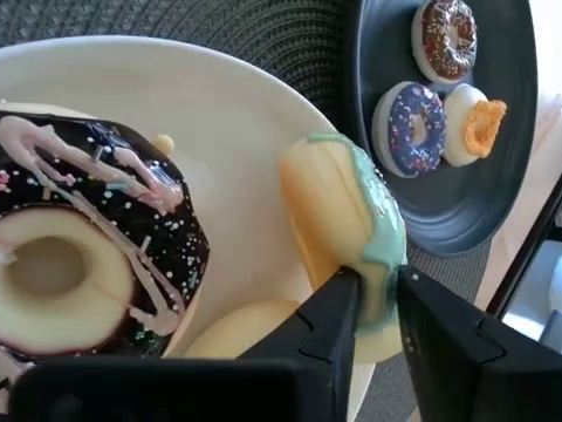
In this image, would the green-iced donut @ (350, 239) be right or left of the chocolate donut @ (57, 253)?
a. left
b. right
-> b
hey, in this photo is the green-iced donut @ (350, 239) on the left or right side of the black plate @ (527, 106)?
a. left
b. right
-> a
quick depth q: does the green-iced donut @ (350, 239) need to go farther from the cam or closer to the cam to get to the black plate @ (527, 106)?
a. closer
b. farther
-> b
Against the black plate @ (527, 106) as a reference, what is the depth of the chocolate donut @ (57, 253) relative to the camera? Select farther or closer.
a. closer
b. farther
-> a
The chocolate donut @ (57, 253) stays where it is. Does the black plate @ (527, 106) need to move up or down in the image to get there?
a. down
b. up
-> a
